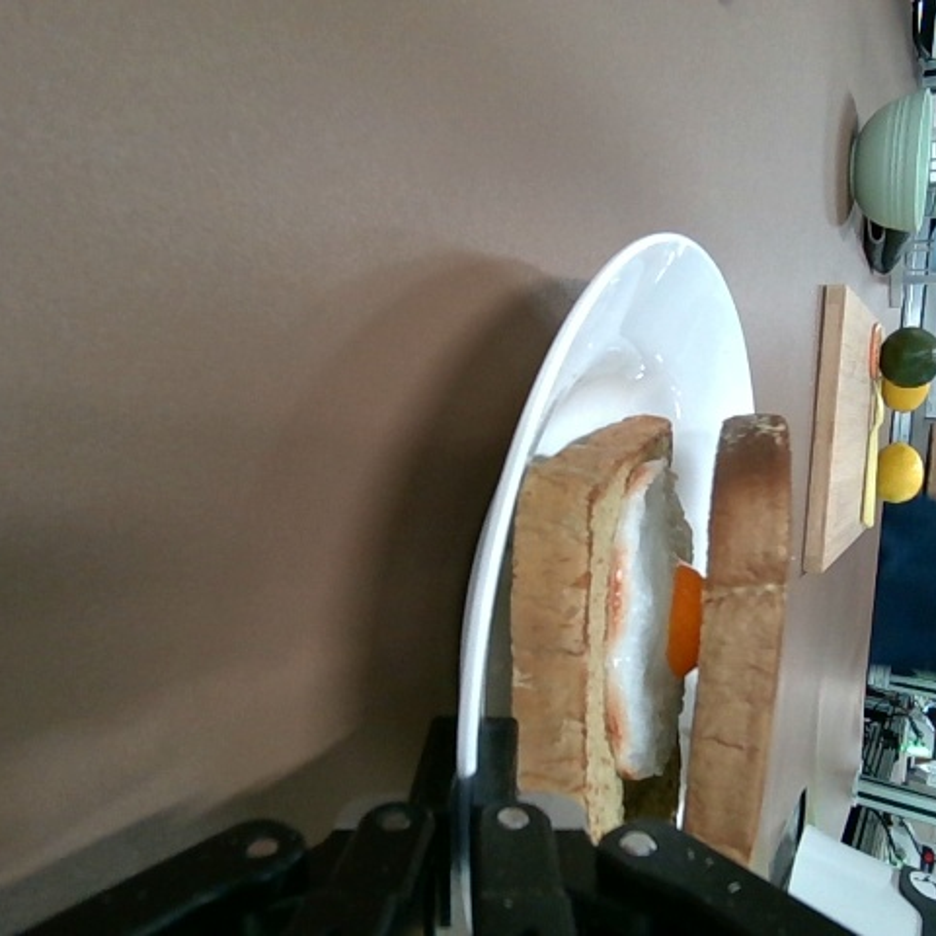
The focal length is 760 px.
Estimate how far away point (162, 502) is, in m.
0.116
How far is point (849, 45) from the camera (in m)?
0.603
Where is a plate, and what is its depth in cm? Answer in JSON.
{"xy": [648, 330], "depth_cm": 23.0}
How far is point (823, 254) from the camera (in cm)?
58.6
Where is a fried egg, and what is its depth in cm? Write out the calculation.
Pixel: (648, 624)
Endpoints: (636, 779), (660, 451)
Span in the image = √((660 - 636)² + (779 - 451)²) = 329 px
Physical span ≈ 8.6 cm
Distance = focal length × physical span / span in the image = 760 × 8.6 / 329 = 19.9 cm
